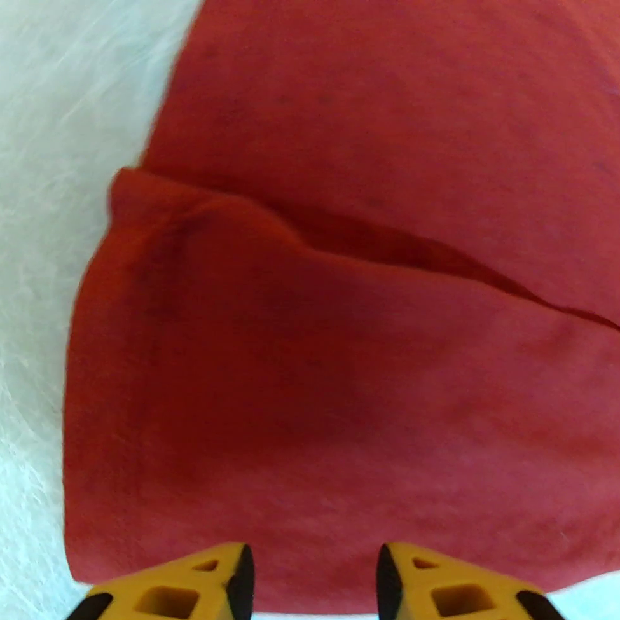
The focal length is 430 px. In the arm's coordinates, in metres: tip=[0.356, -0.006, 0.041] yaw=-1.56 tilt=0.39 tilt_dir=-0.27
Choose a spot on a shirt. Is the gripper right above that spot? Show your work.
Shirt: pixel (381, 357)
Where the gripper would land: (271, 489)
Gap right in the picture ≈ 0.031 m
Gap up in the picture ≈ 0.039 m
Picture right, in the arm's axes = (cos(yaw), sin(yaw)) = (cos(-1.56), sin(-1.56)) = (0.011, -1.000)
Picture up, in the arm's axes = (-sin(yaw), cos(yaw)) = (1.000, 0.011)
Move = gap right × picture right + gap up × picture up = 0.031 × (0.011, -1.000) + 0.039 × (1.000, 0.011) = (0.039, -0.031) m
Target = tip + move = (0.356, -0.006) + (0.039, -0.031) = (0.395, -0.037) m
Length of the move = √(0.039² + (-0.031)²) = 0.050 m
Lined up (within 0.02 m)? 0.050 ≥ 0.02, so no
